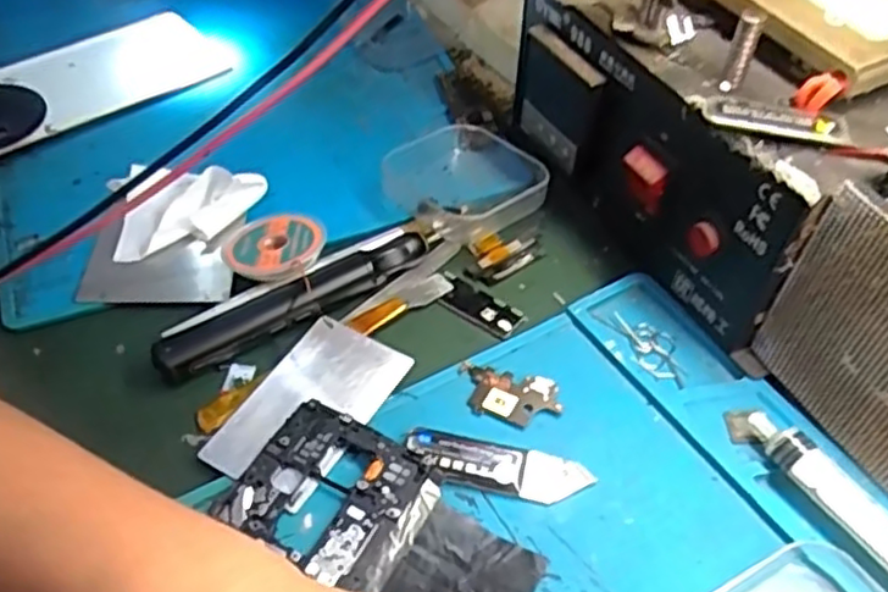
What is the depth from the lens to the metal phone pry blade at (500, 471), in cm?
28.4
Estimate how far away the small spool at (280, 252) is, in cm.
34.2
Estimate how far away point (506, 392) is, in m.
0.30
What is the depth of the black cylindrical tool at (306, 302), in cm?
32.8
